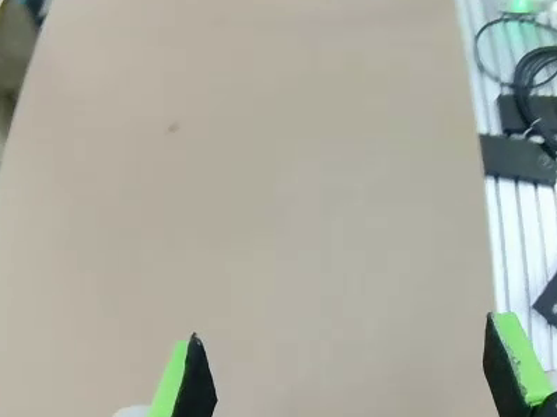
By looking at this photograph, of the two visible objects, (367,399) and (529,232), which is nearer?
(367,399)

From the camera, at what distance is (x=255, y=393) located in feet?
1.58

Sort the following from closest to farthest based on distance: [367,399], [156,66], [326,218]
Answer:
[367,399]
[326,218]
[156,66]

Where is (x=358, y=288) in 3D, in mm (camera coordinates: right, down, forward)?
(81, 82, 505)

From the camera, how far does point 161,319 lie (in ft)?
1.69

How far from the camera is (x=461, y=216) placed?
1.696 ft

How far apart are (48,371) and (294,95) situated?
1.398 ft

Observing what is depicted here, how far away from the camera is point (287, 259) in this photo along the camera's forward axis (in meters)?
0.52

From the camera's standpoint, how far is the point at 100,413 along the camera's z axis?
0.49m

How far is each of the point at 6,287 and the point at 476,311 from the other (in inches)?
20.96

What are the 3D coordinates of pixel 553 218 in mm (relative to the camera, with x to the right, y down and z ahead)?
(391, 18, 651)

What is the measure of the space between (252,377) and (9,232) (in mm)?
346

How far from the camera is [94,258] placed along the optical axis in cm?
54.6

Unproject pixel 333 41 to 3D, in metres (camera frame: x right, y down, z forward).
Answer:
(0.068, -0.208, 0.606)

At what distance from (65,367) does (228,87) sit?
37.7 cm

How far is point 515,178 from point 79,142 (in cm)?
59.4

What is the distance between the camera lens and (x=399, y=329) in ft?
1.60

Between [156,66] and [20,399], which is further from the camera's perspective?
[156,66]

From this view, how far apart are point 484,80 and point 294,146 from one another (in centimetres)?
37.1

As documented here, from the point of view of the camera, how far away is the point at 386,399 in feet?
1.53

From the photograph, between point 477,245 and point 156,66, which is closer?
point 477,245

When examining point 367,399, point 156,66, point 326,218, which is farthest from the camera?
point 156,66

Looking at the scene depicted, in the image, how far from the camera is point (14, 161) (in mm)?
601
